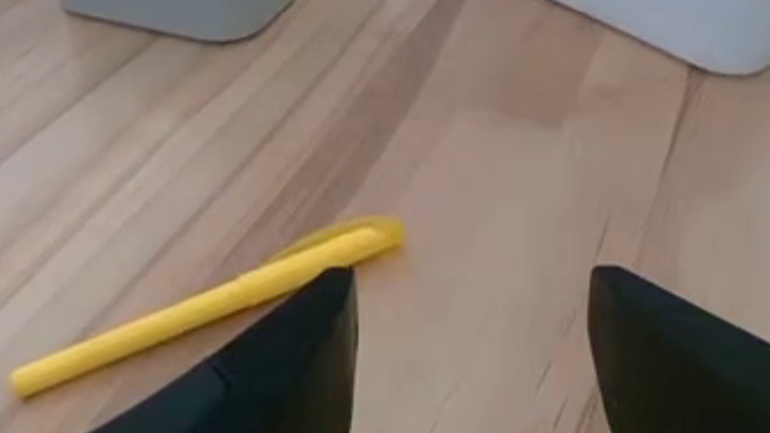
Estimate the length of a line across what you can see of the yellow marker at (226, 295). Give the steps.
Real size ≈ 13.6 cm
Opposite edges: (12, 387), (397, 222)
Size in the image = √((397 − 12)² + (387 − 222)²) = 419 px
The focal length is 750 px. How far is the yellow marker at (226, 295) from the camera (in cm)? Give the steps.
Depth = focal length × real size ÷ size in the image = 750 × 13.6 ÷ 419 = 24.3 cm
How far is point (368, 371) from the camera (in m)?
0.242
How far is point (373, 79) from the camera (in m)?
0.361
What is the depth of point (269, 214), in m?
0.295
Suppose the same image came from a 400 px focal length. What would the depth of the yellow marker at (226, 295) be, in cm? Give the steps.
Depth = focal length × real size ÷ size in the image = 400 × 13.6 ÷ 419 = 13.0 cm
